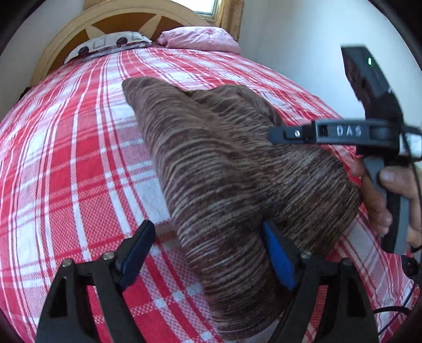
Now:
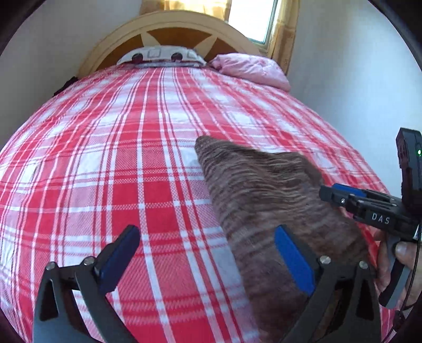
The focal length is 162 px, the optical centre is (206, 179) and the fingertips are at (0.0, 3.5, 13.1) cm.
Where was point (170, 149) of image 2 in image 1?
[102, 110]
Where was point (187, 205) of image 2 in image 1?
[112, 150]
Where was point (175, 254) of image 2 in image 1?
[99, 196]
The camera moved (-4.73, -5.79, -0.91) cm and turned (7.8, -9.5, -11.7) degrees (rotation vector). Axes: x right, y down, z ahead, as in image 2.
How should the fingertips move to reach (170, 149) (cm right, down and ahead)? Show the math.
In image 1: (102, 110)
Lens distortion: too large to triangulate
Estimated depth ≈ 24.2 cm
Right of the camera ≈ -5.5 cm
Down from the camera ≈ -4.7 cm
Offset = (right, down, depth) - fingertips = (-5.5, -4.7, 24.2) - (0.0, 3.5, 13.1) = (-5.5, -8.2, 11.1) cm
Between the fingers? no
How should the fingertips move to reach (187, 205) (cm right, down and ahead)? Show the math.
In image 1: (112, 150)
Lens distortion: too large to triangulate
Estimated depth ≈ 18.1 cm
Right of the camera = (x - centre x) × depth / focal length = (187 - 206) × 18.1 / 162 = -2.1 cm
Down from the camera = (y - centre y) × depth / focal length = (205 - 179) × 18.1 / 162 = 2.9 cm
Offset = (right, down, depth) - fingertips = (-2.1, 2.9, 18.1) - (0.0, 3.5, 13.1) = (-2.1, -0.6, 5.0) cm
Between the fingers? no
